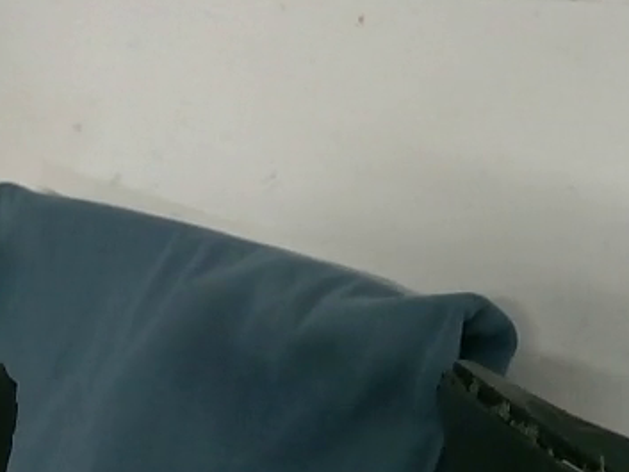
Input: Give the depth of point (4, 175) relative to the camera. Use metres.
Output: roughly 0.359 m
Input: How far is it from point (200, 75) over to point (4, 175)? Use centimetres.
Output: roughly 13.0 cm
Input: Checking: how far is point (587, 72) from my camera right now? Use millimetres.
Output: roughly 226 mm
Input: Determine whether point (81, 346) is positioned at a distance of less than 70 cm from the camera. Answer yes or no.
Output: yes
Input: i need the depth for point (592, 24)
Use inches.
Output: roughly 9.0 in
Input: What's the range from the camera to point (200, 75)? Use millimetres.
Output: roughly 306 mm
